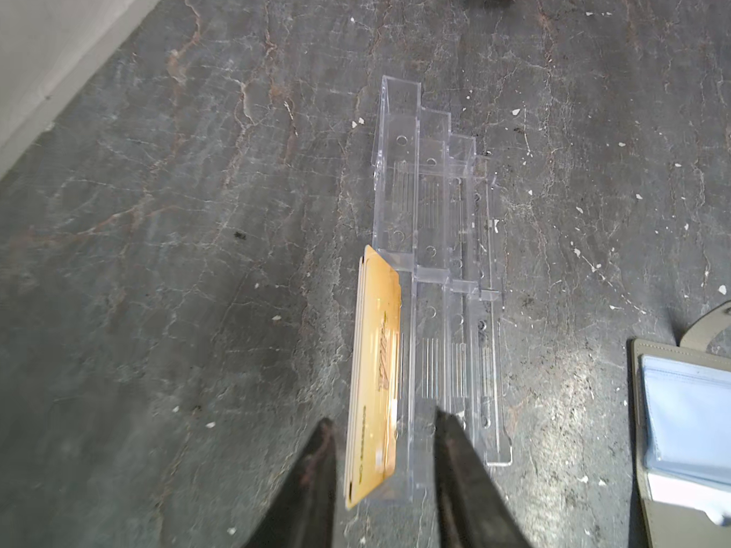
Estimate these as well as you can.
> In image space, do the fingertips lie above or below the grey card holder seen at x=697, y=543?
above
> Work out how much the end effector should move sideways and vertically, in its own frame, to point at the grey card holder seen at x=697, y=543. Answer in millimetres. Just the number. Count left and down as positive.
-207, 190
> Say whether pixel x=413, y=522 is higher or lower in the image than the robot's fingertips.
lower
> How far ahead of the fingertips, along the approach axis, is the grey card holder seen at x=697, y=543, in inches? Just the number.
2.6
